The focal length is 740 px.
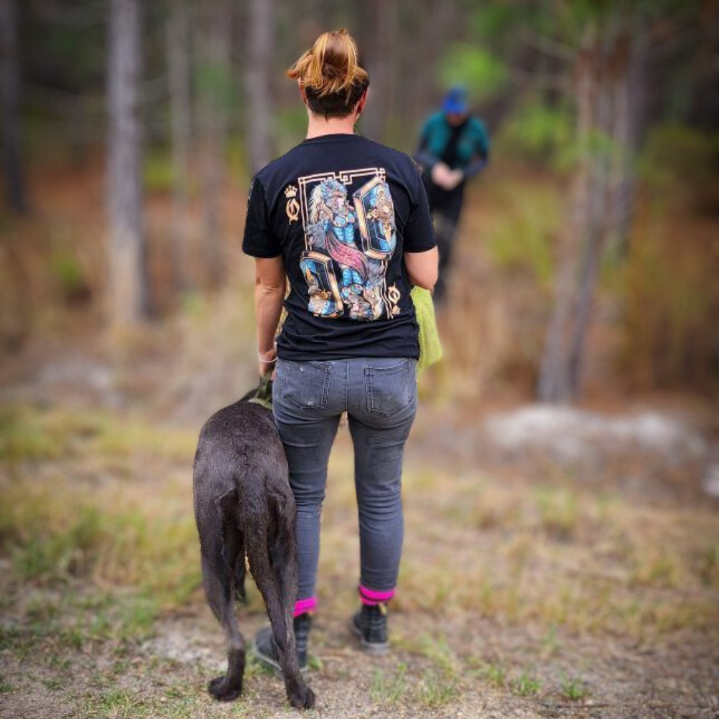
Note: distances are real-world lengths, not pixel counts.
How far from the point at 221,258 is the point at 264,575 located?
721cm

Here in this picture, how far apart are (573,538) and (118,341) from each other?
574cm

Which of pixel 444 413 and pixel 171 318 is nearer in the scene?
pixel 444 413

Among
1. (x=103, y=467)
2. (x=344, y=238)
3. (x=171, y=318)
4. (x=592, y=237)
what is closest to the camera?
(x=344, y=238)

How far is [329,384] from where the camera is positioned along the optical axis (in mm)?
2252

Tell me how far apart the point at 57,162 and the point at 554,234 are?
47.5ft

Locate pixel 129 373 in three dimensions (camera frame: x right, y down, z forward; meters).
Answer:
(-2.43, 0.14, 7.85)

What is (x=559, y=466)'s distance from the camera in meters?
5.82

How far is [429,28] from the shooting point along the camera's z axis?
20.5 metres

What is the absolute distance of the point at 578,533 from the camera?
441 cm

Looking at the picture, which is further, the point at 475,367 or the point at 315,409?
the point at 475,367

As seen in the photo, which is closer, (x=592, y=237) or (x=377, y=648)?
(x=377, y=648)

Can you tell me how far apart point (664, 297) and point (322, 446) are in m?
5.02

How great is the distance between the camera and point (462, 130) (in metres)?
4.83

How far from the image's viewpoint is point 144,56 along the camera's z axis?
58.8 ft

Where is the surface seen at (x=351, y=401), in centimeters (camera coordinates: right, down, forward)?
(-2, 13, 228)

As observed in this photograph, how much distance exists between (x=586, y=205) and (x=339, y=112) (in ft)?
13.9

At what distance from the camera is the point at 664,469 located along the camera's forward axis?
227 inches

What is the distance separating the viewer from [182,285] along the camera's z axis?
10.5m

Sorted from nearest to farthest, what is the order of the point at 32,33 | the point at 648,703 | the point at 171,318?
the point at 648,703 < the point at 171,318 < the point at 32,33

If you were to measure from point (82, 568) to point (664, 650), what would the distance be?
8.67ft

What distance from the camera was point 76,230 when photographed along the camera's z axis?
1012 centimetres

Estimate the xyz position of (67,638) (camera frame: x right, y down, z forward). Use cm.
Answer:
(-111, 106, 281)
